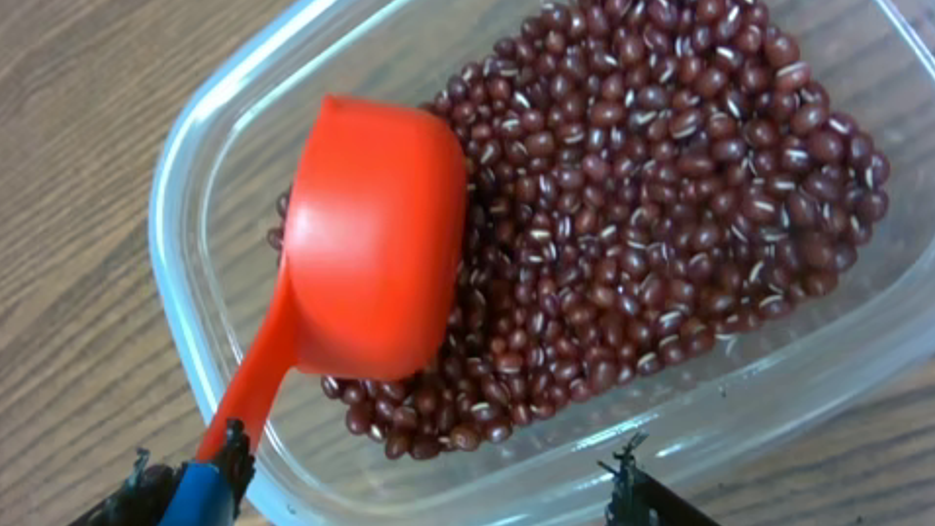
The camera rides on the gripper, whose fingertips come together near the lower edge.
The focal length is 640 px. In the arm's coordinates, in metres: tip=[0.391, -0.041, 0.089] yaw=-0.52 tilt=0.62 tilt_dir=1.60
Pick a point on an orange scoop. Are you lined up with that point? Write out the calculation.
Orange scoop: at (378, 202)
Going straight down, the gripper lands at: (505, 431)
Error right in the picture ≈ -0.018 m
Error up in the picture ≈ 0.052 m
Picture right, in the arm's axes = (cos(yaw), sin(yaw)) = (cos(-0.52), sin(-0.52)) = (0.868, -0.497)
Picture up, in the arm's axes = (-sin(yaw), cos(yaw)) = (0.497, 0.868)
Move = error right × picture right + error up × picture up = -0.018 × (0.868, -0.497) + 0.052 × (0.497, 0.868) = (0.010, 0.054) m
New position = tip + move = (0.391, -0.041) + (0.010, 0.054) = (0.401, 0.013) m
Distance to move = √(0.010² + 0.054²) = 0.055 m
Lined up (within 0.02 m)? 0.055 ≥ 0.02, so no
